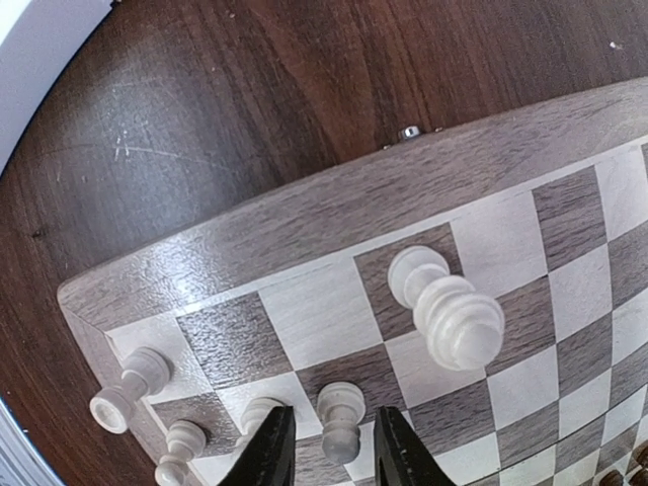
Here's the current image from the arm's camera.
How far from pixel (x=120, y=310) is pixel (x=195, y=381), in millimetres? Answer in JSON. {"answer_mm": 36}
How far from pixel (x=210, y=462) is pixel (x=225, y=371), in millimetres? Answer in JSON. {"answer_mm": 49}
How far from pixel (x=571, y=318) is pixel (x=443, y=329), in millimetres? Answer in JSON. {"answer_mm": 86}
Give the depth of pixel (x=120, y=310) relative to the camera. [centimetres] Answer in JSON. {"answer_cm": 10.3}
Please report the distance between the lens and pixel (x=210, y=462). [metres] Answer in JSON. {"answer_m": 0.114}
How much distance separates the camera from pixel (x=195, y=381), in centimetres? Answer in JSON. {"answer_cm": 10.7}
